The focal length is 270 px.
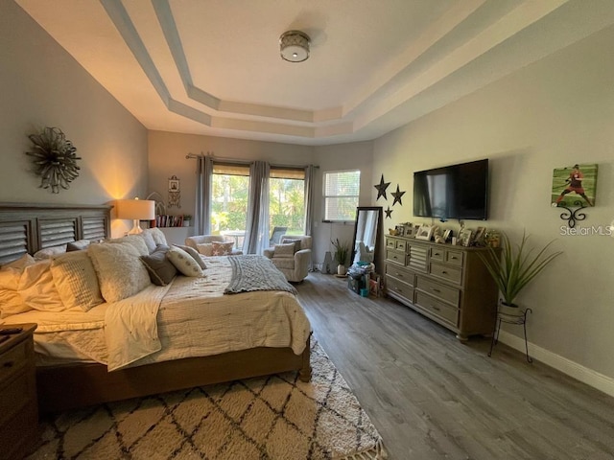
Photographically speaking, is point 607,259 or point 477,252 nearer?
point 607,259

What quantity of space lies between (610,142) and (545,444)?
2170 mm

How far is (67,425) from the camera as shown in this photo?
65.9 inches

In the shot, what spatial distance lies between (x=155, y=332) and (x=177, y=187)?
3892mm

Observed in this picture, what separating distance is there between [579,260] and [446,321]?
128 cm

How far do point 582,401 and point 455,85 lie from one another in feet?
9.92

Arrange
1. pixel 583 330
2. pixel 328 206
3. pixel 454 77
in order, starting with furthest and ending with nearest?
1. pixel 328 206
2. pixel 454 77
3. pixel 583 330

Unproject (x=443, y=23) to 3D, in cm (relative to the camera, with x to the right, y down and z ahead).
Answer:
(117, -177, 232)

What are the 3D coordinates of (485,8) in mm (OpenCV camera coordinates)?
(1338, -1661, 2021)

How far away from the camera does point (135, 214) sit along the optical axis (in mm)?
3438

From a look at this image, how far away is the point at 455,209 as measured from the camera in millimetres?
3289

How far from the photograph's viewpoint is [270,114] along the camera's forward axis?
449 centimetres

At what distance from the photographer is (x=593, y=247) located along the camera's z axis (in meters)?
2.15

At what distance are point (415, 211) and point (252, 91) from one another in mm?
2964

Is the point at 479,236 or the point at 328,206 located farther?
the point at 328,206

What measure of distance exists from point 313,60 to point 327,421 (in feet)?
11.2

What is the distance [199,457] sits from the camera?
4.82ft

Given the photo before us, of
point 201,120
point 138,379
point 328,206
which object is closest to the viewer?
point 138,379

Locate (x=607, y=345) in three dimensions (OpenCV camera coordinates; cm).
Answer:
(229, 88, 206)

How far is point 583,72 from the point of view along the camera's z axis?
2.19 metres

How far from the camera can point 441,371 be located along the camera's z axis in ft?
7.50

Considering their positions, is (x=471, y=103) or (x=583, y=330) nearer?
(x=583, y=330)

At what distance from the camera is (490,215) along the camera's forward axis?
2979mm
